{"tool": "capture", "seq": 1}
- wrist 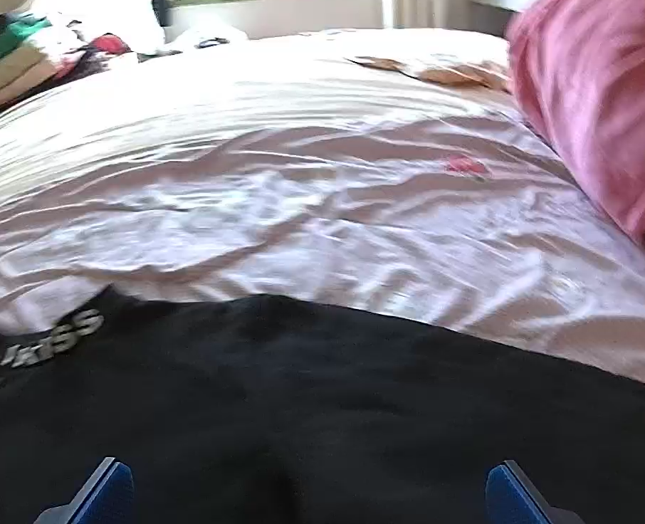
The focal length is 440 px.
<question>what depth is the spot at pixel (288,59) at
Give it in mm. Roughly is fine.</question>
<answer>1089</answer>
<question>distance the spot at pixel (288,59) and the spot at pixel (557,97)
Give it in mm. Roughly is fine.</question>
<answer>805</answer>
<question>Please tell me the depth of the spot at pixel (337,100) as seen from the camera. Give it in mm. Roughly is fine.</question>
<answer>728</answer>
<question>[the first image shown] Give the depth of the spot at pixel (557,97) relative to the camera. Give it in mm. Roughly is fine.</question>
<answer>458</answer>
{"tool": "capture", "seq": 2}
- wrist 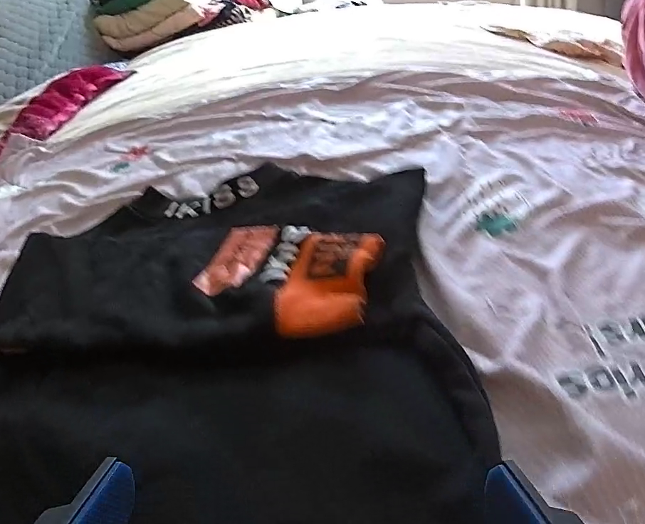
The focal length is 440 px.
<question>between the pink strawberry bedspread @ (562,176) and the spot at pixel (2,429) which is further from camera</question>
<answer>pink strawberry bedspread @ (562,176)</answer>
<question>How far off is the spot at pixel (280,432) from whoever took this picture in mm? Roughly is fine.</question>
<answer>195</answer>
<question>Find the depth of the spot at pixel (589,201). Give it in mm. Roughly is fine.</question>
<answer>315</answer>
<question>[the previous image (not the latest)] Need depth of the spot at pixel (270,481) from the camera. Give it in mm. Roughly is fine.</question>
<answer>194</answer>
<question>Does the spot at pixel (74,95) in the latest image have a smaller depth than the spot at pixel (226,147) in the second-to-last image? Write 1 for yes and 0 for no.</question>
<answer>0</answer>
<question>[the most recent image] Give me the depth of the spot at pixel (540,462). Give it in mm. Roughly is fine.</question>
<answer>159</answer>
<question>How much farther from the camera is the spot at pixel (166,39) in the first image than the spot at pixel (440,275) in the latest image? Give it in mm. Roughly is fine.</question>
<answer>2059</answer>
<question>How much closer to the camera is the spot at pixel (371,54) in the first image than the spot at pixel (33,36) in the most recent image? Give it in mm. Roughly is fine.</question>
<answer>168</answer>
